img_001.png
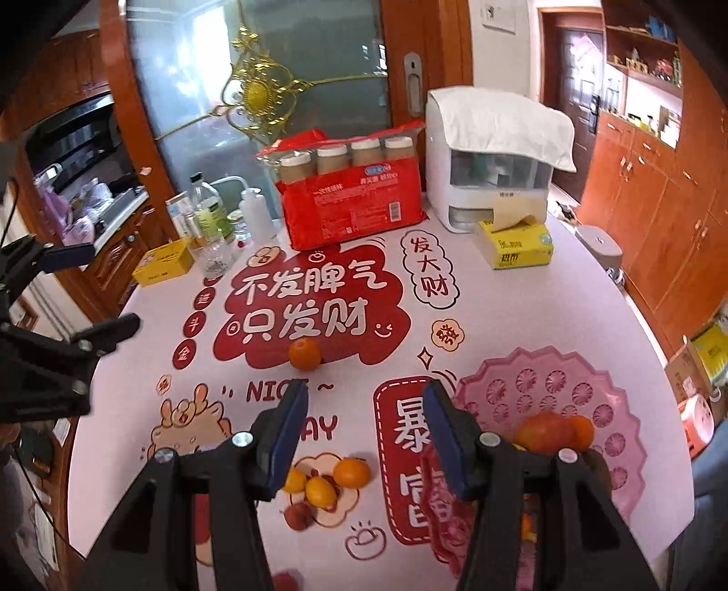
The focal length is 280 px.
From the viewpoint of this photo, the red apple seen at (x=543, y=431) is 22.4 centimetres away.
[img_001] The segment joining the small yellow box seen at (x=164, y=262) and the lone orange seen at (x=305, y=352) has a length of 48.7 centimetres.
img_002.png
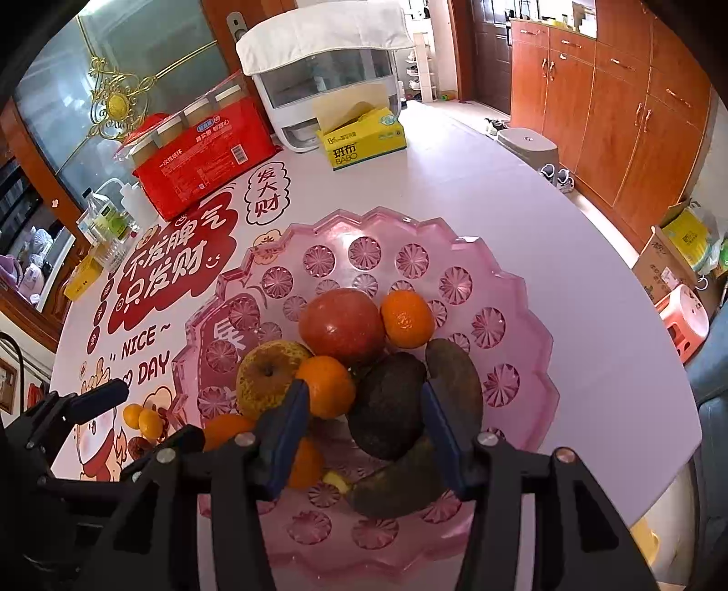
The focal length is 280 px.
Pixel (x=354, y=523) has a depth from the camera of 13.8 centimetres.
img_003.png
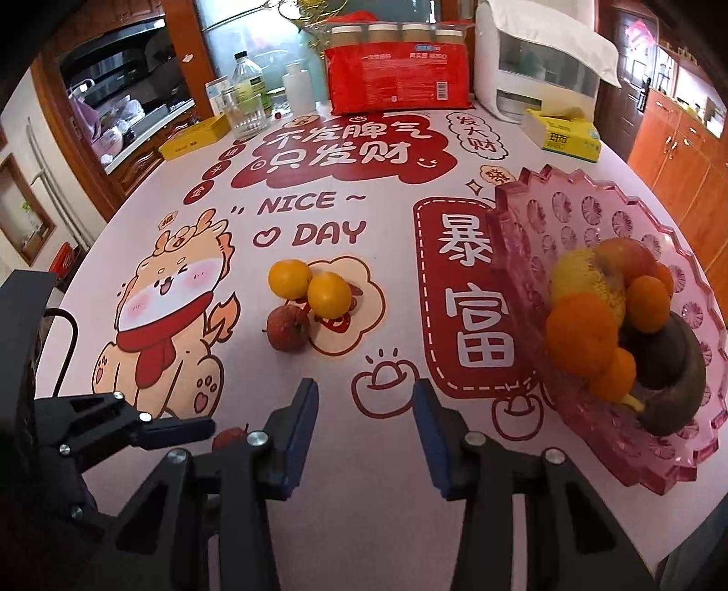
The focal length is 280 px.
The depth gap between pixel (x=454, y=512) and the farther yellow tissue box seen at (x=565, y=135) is 17.2 centimetres.
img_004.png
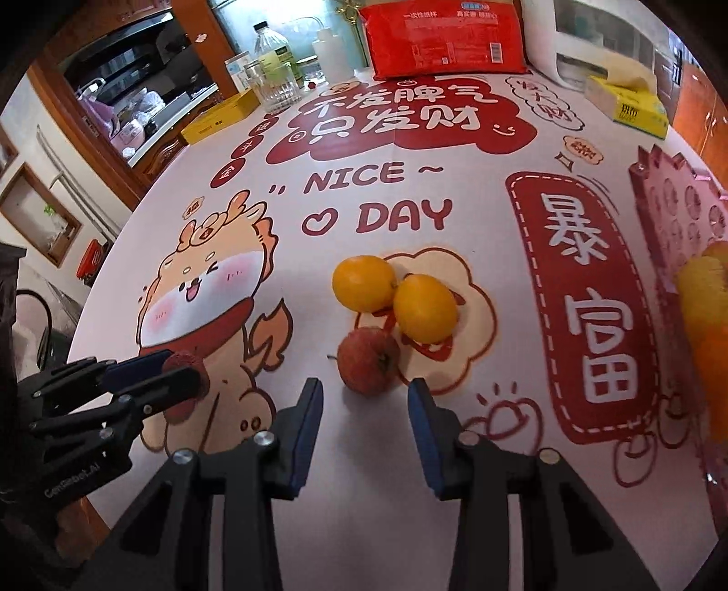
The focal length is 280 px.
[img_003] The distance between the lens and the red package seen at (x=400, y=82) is 38.9 centimetres.
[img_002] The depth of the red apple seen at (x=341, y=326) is 18.8 centimetres.
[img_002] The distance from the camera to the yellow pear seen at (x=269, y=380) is 17.5 centimetres.
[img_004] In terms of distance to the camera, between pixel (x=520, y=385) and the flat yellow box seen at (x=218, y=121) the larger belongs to the flat yellow box seen at (x=218, y=121).
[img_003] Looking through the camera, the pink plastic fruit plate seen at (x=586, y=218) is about 19.6 centimetres away.
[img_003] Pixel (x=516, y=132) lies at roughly 38.3 centimetres from the camera.
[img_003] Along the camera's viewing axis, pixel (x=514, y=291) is 12.6 centimetres out.
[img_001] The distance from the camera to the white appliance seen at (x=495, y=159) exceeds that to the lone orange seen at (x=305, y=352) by 6.5 centimetres.
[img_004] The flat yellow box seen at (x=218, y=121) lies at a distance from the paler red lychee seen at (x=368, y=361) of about 62.7 centimetres.
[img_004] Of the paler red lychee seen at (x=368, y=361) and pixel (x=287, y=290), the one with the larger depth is pixel (x=287, y=290).
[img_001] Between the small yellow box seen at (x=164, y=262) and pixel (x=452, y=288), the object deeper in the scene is the small yellow box seen at (x=164, y=262).
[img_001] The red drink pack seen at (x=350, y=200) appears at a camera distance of 49.6 centimetres.
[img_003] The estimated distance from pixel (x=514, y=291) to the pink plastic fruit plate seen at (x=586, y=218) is 17.8 centimetres.
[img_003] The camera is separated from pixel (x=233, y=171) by 37.5 centimetres.
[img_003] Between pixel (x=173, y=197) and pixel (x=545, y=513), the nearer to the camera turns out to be pixel (x=545, y=513).
